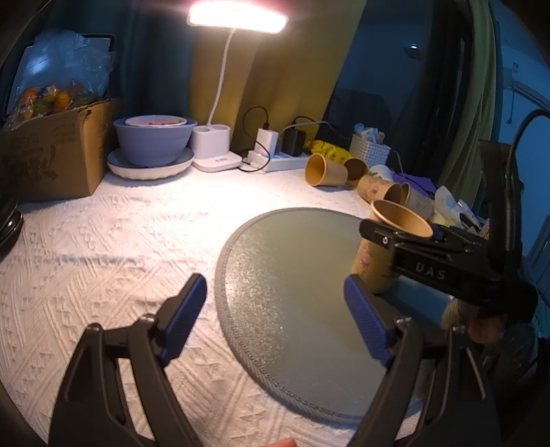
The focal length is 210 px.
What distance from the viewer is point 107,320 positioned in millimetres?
110

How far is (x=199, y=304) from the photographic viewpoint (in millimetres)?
98

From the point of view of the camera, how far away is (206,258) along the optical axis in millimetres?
197

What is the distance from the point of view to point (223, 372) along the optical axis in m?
0.11

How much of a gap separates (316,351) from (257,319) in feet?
0.17

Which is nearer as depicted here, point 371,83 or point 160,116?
point 160,116

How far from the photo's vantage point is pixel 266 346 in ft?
0.44

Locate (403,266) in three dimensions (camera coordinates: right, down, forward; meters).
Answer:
(0.087, 0.029, 0.119)

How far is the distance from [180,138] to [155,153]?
0.05m

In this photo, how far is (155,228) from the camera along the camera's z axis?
212 millimetres

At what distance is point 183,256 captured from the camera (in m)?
0.19

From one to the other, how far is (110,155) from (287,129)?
0.40m

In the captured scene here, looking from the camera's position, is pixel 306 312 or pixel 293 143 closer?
pixel 306 312

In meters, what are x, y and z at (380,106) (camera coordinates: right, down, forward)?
(0.495, -0.540, 0.776)

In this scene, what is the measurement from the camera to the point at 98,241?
0.17 metres

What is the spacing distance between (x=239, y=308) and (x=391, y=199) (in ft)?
1.26

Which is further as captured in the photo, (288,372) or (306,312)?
(306,312)
